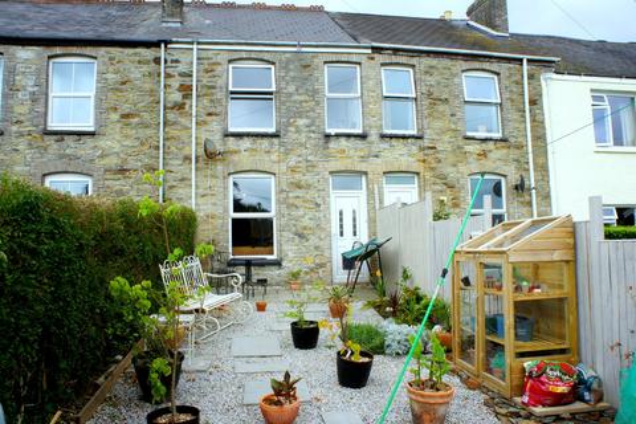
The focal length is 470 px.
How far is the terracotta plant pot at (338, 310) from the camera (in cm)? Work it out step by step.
Endpoints: (328, 308), (348, 308)
True span ≈ 30.7 cm
Span in pixels = 348 - 328 = 20 px
Distance = focal length × true span / span in pixels = 470 × 30.7 / 20 = 721.5 cm
